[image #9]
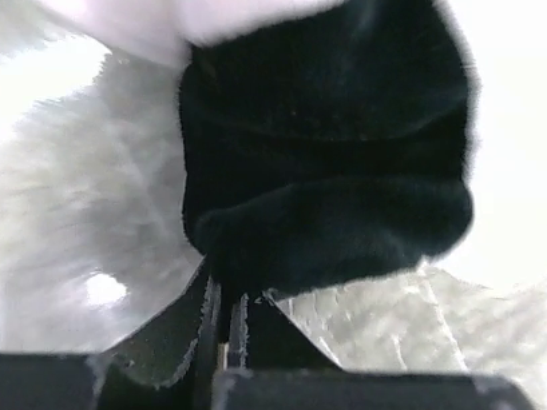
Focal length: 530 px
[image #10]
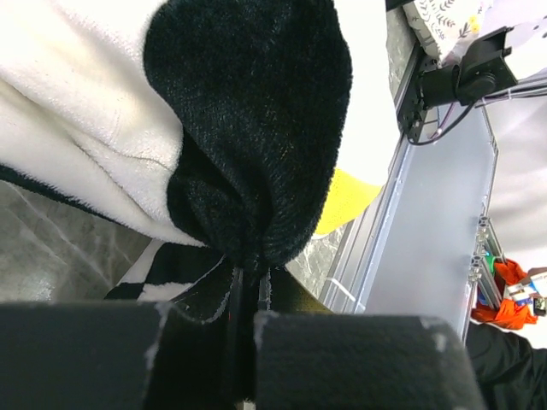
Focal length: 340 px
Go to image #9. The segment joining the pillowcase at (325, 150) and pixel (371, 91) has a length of two centimetres.
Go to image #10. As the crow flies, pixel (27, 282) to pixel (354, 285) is thirty-seven centimetres.
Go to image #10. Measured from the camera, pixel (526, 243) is one hundred sixty centimetres away.
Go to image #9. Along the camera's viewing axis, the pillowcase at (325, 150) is sixteen centimetres out.
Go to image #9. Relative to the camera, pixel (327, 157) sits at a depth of sixteen centimetres.
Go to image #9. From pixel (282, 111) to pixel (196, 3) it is four centimetres.
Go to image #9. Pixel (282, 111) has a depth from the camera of sixteen centimetres.
